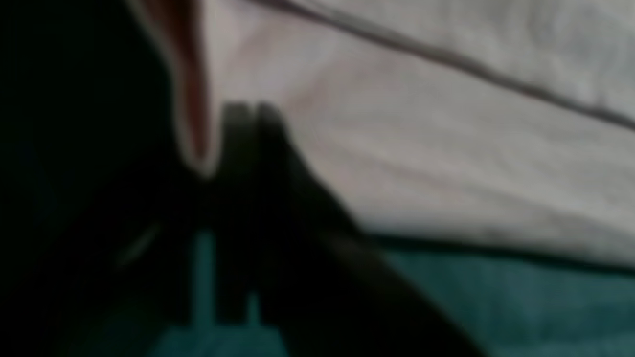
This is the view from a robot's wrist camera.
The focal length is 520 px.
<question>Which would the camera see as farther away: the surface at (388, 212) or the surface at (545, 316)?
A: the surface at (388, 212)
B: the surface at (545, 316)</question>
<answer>B: the surface at (545, 316)</answer>
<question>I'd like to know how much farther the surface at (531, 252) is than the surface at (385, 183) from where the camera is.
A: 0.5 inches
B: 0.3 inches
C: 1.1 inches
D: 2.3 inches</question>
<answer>D: 2.3 inches</answer>
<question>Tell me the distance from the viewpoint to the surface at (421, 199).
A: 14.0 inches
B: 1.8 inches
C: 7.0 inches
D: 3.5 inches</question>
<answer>C: 7.0 inches</answer>
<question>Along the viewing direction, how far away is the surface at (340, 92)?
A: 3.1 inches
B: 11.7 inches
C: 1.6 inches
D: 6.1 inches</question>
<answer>D: 6.1 inches</answer>
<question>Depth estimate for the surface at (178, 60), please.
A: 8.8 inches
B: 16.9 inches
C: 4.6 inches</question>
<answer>C: 4.6 inches</answer>
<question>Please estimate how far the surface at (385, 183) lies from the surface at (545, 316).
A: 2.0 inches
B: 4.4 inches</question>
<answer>B: 4.4 inches</answer>
